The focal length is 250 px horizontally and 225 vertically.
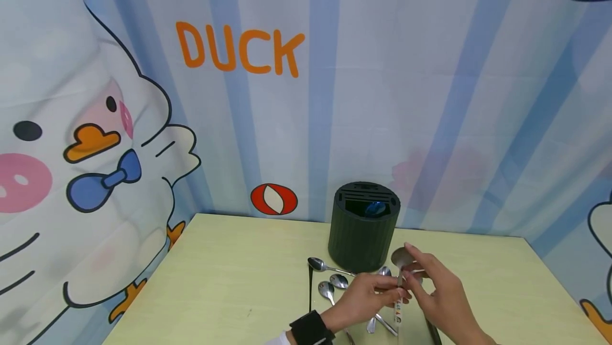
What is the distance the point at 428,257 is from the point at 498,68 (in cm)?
42.1

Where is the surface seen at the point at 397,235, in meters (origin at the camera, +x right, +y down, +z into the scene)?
(0.272, 0.207, 0.740)

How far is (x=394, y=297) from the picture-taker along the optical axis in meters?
0.423

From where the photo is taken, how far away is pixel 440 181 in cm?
63.5

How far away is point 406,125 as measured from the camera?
0.559m

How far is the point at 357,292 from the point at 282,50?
509 millimetres

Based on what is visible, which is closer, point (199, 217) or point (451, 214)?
point (451, 214)

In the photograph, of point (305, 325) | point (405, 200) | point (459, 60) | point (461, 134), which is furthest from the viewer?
point (405, 200)

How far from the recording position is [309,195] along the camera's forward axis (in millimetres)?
709

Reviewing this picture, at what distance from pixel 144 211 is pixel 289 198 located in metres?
0.357

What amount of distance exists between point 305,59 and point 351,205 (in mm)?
374

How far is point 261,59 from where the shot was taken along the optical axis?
1.640 ft

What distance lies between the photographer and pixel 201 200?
2.571 feet

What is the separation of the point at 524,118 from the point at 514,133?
38mm

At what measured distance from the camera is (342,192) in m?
0.583

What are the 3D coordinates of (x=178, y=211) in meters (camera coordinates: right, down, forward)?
(-0.371, 0.122, 0.715)

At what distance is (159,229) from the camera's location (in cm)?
61.5

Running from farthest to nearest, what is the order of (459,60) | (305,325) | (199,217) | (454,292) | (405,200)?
(199,217) > (405,200) > (459,60) > (305,325) > (454,292)

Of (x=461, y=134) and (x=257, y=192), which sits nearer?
(x=461, y=134)

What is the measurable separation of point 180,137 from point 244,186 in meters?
0.222

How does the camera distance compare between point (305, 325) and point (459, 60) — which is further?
point (459, 60)

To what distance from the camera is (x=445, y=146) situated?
580mm

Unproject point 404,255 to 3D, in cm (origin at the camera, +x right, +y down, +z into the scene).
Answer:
(16.7, 15.7, 42.3)
